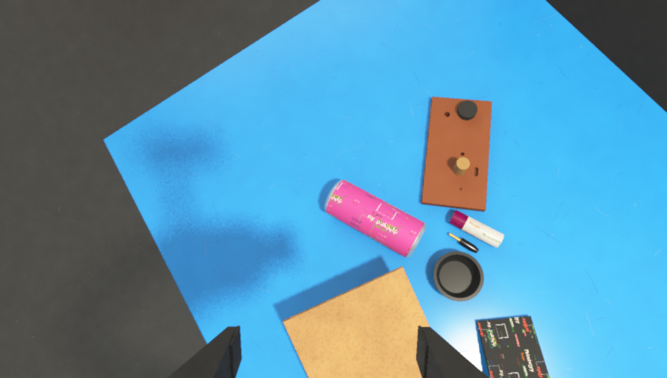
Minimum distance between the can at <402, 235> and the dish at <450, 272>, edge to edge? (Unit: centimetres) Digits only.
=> 3.3
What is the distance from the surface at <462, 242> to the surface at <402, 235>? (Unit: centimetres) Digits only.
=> 9.3
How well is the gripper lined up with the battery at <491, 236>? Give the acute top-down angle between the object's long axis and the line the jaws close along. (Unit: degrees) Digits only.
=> 30
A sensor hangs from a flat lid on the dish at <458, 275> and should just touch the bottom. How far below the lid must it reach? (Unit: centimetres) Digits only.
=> 2.2
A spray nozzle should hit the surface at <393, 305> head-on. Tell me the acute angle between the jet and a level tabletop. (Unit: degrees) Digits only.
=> 72
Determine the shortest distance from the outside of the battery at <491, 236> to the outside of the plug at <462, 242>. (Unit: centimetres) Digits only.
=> 0.9
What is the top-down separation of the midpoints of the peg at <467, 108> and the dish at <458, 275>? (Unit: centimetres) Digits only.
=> 24.0
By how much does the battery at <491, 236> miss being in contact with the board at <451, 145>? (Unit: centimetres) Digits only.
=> 0.5
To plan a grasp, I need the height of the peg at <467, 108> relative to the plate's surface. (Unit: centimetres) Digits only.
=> 1.0
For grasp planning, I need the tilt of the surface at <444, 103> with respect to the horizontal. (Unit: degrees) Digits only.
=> 0
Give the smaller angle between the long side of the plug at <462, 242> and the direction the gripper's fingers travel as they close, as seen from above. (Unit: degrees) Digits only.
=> 34
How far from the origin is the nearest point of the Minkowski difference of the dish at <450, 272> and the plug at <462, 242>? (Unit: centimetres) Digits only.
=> 1.1
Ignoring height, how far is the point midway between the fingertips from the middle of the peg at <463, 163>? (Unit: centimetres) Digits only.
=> 24.0
